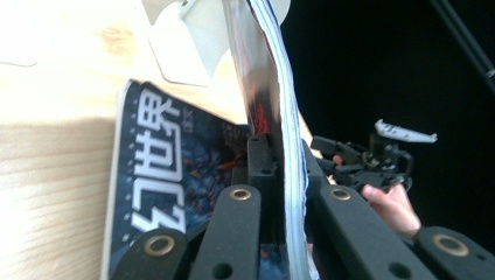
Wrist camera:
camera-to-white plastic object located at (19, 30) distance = 22.1 cm
